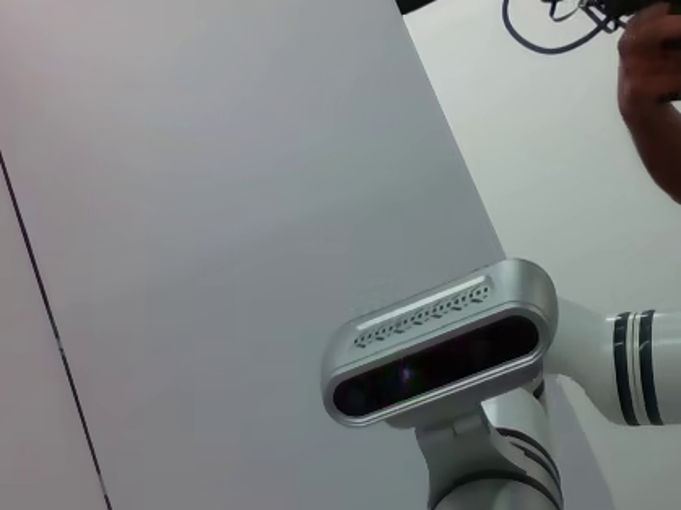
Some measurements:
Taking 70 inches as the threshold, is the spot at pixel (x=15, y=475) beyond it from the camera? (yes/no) no
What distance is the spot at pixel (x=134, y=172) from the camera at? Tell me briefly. The spot at pixel (x=134, y=172) sits about 37.1 inches away.
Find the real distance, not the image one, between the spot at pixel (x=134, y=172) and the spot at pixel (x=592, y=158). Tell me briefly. Best guess: 48.6 inches.
